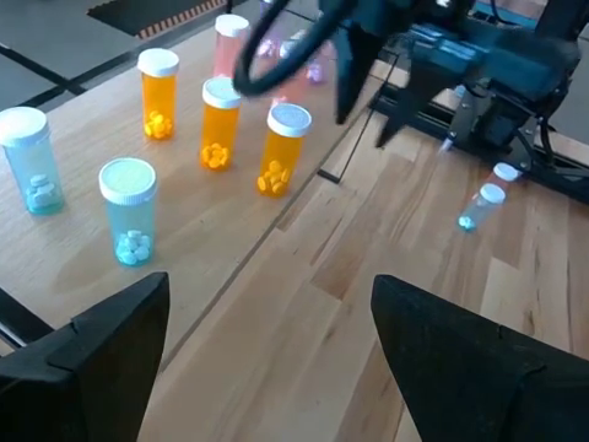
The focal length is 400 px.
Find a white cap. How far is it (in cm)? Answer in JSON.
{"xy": [127, 176], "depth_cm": 19.1}
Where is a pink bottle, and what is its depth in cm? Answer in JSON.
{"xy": [231, 26], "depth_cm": 32.0}
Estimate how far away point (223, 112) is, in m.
0.254
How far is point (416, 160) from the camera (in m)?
0.592
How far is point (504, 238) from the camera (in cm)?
50.6
